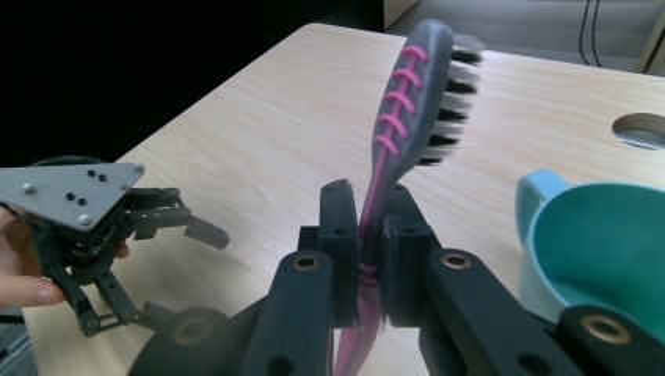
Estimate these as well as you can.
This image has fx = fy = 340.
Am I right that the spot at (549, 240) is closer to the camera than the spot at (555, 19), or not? yes
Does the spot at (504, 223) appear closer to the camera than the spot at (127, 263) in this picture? yes
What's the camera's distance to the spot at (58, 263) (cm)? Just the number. 23.7
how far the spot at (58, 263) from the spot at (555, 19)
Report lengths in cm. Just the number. 197.6
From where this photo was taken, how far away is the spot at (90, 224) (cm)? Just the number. 21.4
